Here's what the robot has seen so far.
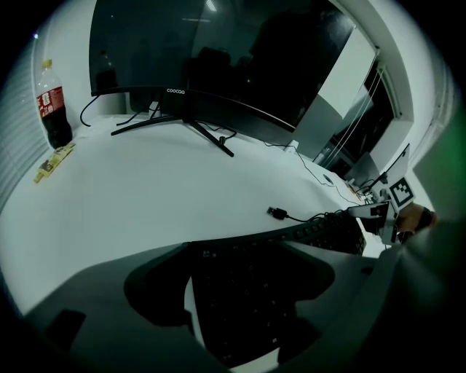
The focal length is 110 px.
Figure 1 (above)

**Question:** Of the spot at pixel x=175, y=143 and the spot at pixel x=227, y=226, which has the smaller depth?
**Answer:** spot at pixel x=227, y=226

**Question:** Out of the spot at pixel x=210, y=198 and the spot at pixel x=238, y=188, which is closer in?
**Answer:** spot at pixel x=210, y=198

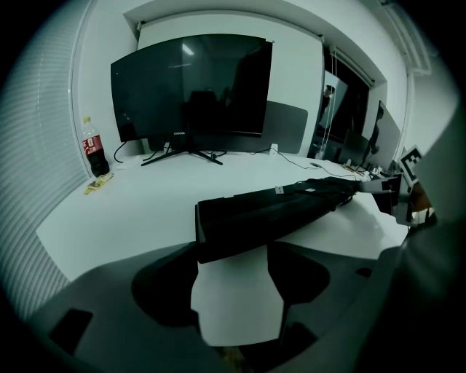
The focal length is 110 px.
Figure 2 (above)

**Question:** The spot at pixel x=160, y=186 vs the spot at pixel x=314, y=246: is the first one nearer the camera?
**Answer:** no

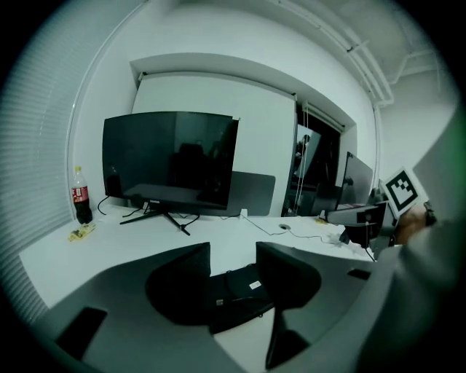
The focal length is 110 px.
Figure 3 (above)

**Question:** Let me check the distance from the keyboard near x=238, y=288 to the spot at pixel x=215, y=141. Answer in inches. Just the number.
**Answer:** 17.5

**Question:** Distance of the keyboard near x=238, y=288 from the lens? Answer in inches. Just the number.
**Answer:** 7.9

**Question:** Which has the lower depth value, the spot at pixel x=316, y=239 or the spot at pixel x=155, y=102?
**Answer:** spot at pixel x=316, y=239

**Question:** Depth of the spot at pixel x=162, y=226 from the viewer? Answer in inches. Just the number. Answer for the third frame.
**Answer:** 16.6

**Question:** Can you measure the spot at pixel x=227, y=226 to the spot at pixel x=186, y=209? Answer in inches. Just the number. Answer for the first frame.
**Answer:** 2.3

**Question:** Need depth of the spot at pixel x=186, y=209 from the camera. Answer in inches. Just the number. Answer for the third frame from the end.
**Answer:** 5.5

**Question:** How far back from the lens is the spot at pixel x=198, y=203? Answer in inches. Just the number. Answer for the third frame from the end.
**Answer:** 6.0

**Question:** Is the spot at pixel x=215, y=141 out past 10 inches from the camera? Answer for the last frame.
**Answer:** yes

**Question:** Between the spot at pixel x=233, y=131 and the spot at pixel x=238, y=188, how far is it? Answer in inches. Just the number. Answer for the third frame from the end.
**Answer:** 10.6

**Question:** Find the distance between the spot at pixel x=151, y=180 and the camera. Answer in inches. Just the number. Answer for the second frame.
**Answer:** 11.1

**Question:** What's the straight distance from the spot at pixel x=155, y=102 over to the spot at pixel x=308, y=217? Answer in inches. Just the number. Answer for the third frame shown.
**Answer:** 53.9

